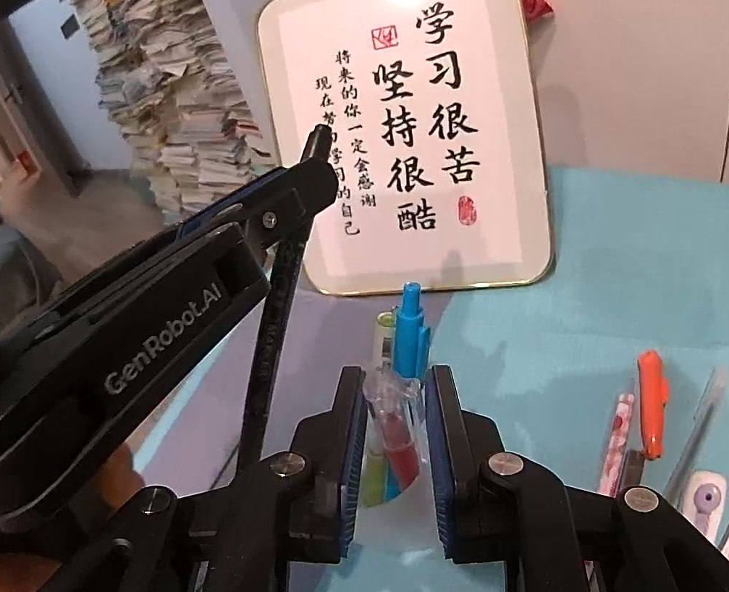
Pixel (245, 51) has a depth from the camera of 64.3 cm.
The distance from the camera to pixel (66, 216) comes out to 242.2 cm.
Pixel (613, 412) is at a depth of 22.3 cm.
From where the picture was taken, pixel (463, 45) is about 25.0 cm away.
